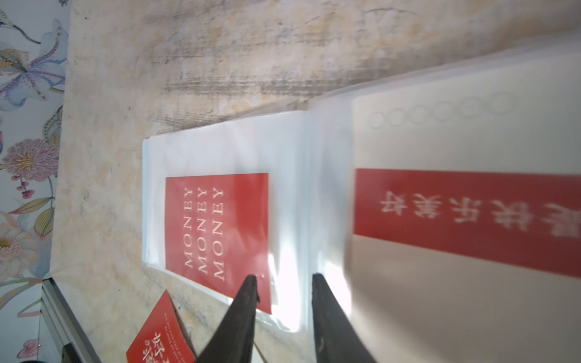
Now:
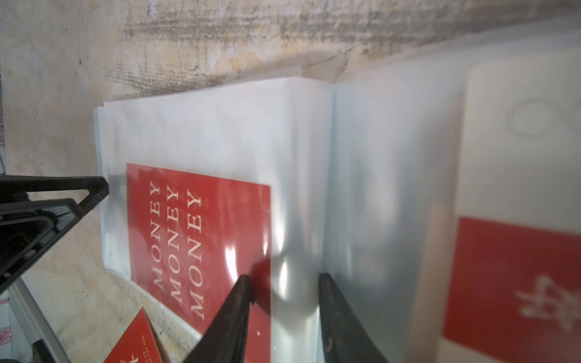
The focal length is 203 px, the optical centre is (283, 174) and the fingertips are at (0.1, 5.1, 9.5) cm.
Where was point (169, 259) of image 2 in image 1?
[198, 242]
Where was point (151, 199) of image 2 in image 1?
[185, 199]
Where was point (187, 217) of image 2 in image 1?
[212, 206]
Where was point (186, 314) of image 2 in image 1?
[210, 282]
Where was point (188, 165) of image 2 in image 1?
[215, 170]
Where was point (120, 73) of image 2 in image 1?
[159, 115]
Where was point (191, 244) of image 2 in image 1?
[214, 225]
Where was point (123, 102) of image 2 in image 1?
[167, 134]
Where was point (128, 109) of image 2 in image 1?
[171, 138]
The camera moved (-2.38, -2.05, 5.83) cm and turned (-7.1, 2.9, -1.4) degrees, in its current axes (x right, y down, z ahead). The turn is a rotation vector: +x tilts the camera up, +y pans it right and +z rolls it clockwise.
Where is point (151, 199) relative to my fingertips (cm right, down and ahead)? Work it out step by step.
In image 1: (185, 199)
Lens distortion: small
With the camera's turn undone = (185, 199) rotated by (7.1, -2.9, 1.4) degrees = (172, 171)
Disparity in y = 171 - 199 = -28 px
Pixels from centre = 171 - 174 = -3 px
Depth = (focal length × move down - pixels from centre × move ahead) / disparity = (203 × (-2.05) - (-3) × 5.83) / (-28) = (-416.15 - (-17.49)) / (-28) = -398.66 / (-28) = 14.2 cm
Right of the camera ≈ -9.2 cm
Down from the camera ≈ 1.6 cm
Offset = (right, down, depth) - fingertips = (-9.2, 1.6, 14.2) - (0.1, 5.1, 9.5) = (-9.3, -3.5, 4.7) cm
If I closed now, would that point be between the fingertips? no
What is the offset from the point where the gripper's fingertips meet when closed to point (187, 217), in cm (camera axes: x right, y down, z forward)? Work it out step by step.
In image 1: (212, 206)
Lens distortion: small
With the camera's turn undone = (212, 206) rotated by (7.1, -2.9, 1.4) degrees = (201, 179)
Disparity in y = 179 - 217 = -38 px
Pixels from centre = 179 - 174 = 5 px
Depth = (focal length × move down - pixels from centre × move ahead) / disparity = (203 × (-2.05) - 5 × 5.83) / (-38) = (-416.15 - 29.15) / (-38) = -445.3 / (-38) = 11.7 cm
Right of the camera ≈ -5.5 cm
Down from the camera ≈ 2.3 cm
Offset = (right, down, depth) - fingertips = (-5.5, 2.3, 11.7) - (0.1, 5.1, 9.5) = (-5.6, -2.8, 2.2) cm
If I closed now, would that point be between the fingertips? no
